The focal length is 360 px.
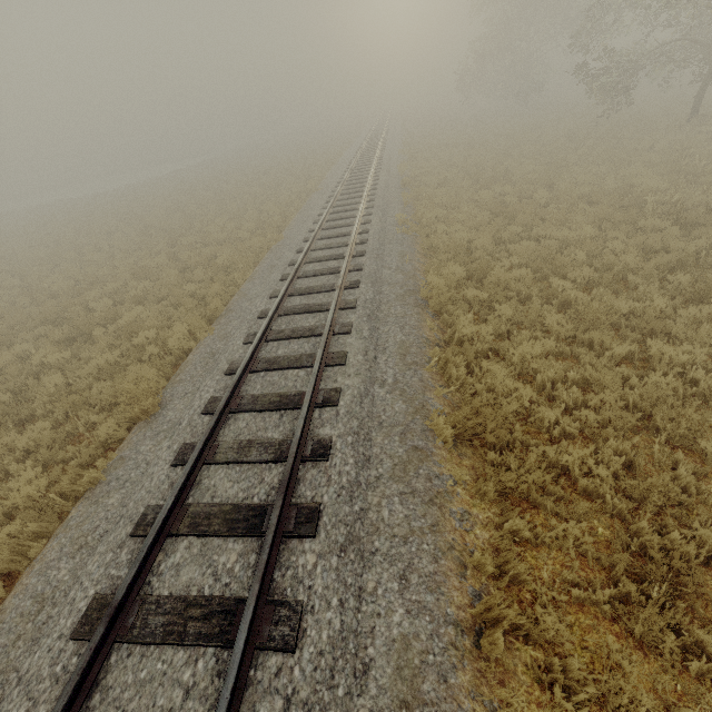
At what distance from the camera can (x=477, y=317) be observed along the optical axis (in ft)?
28.0

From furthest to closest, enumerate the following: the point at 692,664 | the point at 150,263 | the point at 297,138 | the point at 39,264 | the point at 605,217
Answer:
1. the point at 297,138
2. the point at 39,264
3. the point at 150,263
4. the point at 605,217
5. the point at 692,664

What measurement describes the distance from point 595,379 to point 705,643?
364 cm

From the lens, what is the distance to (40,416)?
26.8 feet

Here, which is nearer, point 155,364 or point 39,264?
point 155,364

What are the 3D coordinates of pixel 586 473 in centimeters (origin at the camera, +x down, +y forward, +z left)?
(163, 495, -321)

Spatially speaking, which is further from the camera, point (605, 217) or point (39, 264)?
point (39, 264)

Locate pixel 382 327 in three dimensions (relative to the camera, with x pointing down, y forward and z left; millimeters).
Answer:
(-630, 7902, -580)

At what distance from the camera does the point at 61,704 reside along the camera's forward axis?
3.17 meters

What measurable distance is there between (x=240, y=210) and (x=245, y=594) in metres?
20.3

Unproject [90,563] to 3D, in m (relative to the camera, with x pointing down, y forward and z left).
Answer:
(2.65, 4.55, 3.39)

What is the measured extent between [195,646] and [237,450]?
7.93ft

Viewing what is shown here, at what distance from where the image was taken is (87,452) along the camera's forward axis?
6496 mm

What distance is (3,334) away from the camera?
40.4 feet

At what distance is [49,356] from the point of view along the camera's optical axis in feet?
30.6

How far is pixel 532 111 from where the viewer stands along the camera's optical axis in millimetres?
33156

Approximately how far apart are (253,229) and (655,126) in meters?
21.5

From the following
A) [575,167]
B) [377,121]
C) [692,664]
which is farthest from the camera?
[377,121]

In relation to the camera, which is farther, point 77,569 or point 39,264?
point 39,264

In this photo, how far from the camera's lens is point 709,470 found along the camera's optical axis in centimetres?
446

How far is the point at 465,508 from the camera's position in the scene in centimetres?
462

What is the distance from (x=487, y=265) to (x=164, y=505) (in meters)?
9.31

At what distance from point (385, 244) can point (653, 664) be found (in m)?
11.1
